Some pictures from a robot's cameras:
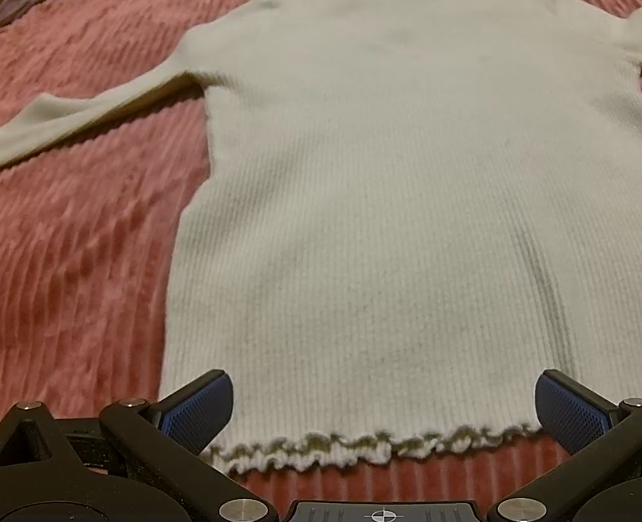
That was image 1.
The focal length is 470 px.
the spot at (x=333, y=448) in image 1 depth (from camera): 224 mm.
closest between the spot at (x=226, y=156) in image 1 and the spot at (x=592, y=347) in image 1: The spot at (x=592, y=347) in image 1.
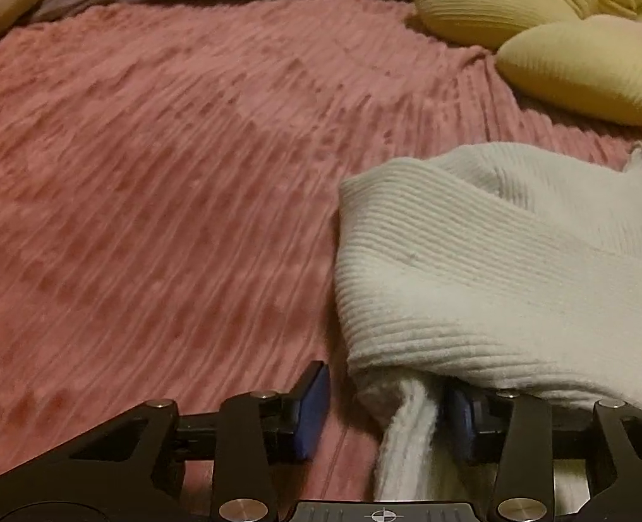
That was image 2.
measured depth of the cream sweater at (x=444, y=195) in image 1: 293 mm.
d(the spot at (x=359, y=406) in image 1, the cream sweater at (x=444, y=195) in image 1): 143 mm.
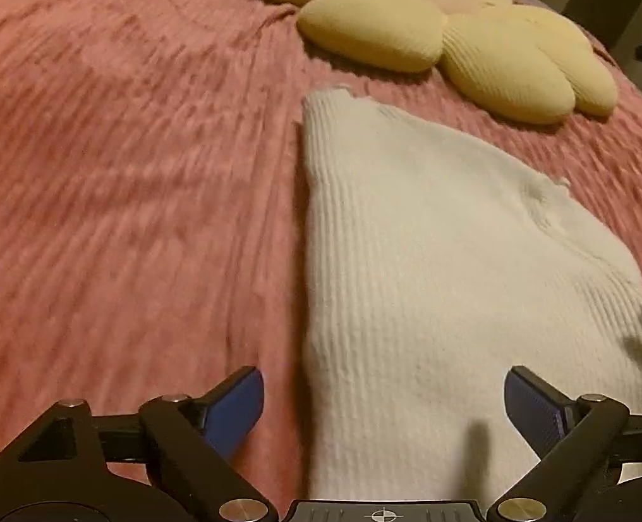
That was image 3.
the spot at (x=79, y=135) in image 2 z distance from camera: 296 mm.
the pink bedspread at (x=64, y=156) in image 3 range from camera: 281 mm.
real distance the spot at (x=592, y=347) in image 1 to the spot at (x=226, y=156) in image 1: 271 mm.
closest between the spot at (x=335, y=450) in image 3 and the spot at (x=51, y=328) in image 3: The spot at (x=335, y=450) in image 3.
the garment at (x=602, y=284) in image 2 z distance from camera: 159 mm.
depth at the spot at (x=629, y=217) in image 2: 219 mm.
